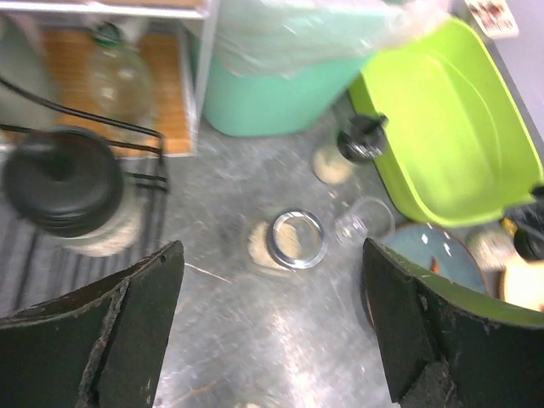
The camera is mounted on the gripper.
Give the 3D coordinates of the jar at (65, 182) relative to the camera origin, in centimetres, with the axis convention x right, y up, z backward. -> (-11.5, 1.2, -17.9)
